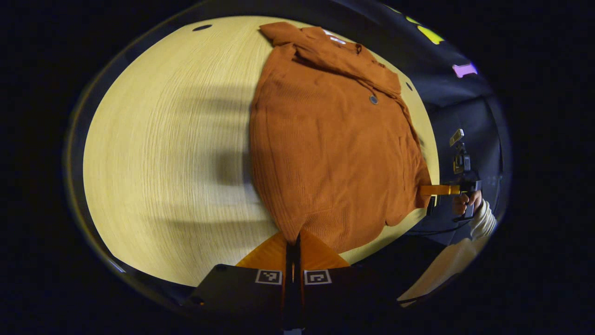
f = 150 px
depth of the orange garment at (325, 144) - 19.4 cm
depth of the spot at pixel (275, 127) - 16.2 cm
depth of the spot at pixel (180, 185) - 12.3 cm
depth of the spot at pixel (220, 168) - 14.3 cm
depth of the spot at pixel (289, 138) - 16.9 cm
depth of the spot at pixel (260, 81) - 15.7 cm
